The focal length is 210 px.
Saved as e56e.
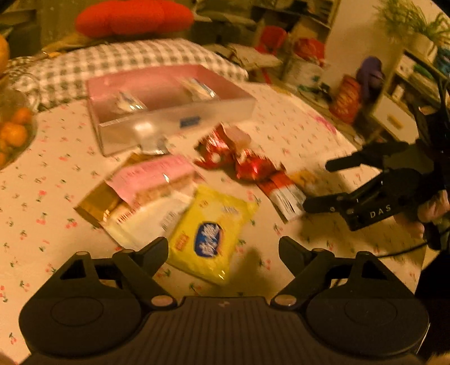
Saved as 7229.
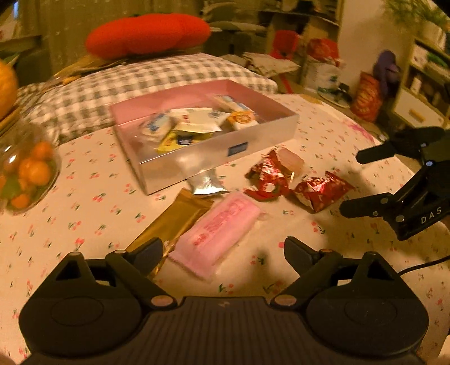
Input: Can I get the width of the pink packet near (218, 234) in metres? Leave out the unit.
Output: 0.036
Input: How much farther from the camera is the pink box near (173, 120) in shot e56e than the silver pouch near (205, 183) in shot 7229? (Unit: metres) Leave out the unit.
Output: 0.039
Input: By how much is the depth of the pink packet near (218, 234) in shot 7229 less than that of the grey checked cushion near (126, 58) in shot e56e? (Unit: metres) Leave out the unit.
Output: 0.176
